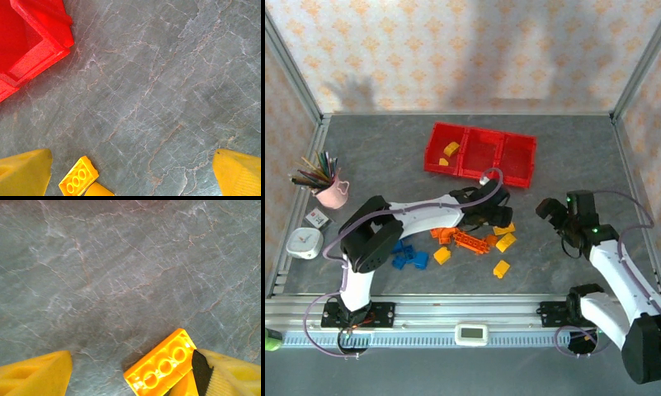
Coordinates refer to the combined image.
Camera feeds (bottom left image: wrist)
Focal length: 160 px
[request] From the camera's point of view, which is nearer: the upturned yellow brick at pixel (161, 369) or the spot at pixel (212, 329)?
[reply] upturned yellow brick at pixel (161, 369)
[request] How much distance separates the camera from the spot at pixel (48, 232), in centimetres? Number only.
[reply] 13.0
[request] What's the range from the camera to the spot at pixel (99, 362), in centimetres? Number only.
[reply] 13.2
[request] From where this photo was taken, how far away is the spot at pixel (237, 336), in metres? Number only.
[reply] 0.166
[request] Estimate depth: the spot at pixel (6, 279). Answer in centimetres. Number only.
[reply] 12.1
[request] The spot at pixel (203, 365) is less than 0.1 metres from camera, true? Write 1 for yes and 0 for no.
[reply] 1
